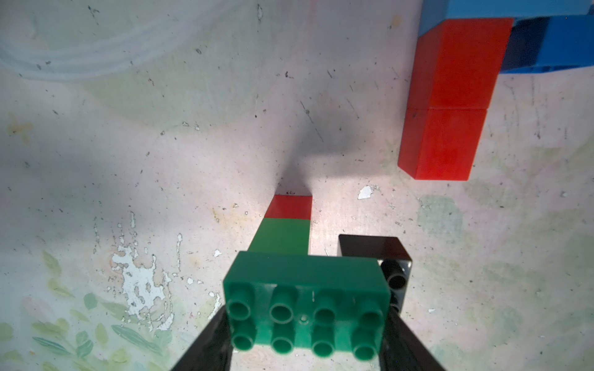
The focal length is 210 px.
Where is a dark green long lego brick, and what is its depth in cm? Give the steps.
Pixel: (312, 302)
Edge pixels: (225, 301), (387, 310)
Apparent size = sqrt((387 - 225)^2 + (310 - 301)^2) = 162 px
Actual size: about 5.7 cm
Depth = focal length * actual size / apparent size = 210 * 5.7 / 162 = 7.4 cm
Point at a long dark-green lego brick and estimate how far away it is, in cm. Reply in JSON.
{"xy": [349, 289], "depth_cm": 7.2}
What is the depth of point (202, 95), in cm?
15.8
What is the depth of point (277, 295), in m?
0.07
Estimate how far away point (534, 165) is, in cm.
15.3
